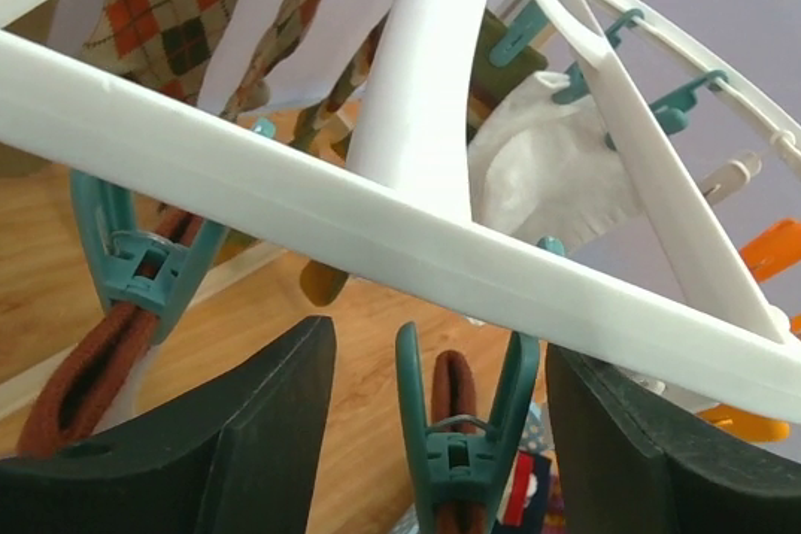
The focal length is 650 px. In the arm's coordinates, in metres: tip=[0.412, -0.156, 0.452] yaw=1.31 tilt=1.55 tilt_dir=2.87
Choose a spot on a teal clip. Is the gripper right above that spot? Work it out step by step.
Teal clip: pixel (460, 451)
Going straight down, the gripper lands: below the picture
Gap right in the picture ≈ 0.005 m
Gap up in the picture ≈ -0.028 m, after correcting for the viewing angle (in raw pixels, the point is above the landing spot)
Picture right, in the arm's axes = (cos(yaw), sin(yaw)) = (cos(1.31), sin(1.31)) = (0.258, 0.966)
Picture up, in the arm's axes = (-sin(yaw), cos(yaw)) = (-0.966, 0.258)
Move = gap right × picture right + gap up × picture up = 0.005 × (0.258, 0.966) + (-0.028) × (-0.966, 0.258) = (0.028, -0.002) m
Target = tip + move = (0.412, -0.156) + (0.028, -0.002) = (0.440, -0.158) m
Distance to move = √(0.028² + (-0.002)²) = 0.028 m
Lined up (within 0.02 m)? 0.028 ≥ 0.02, so no
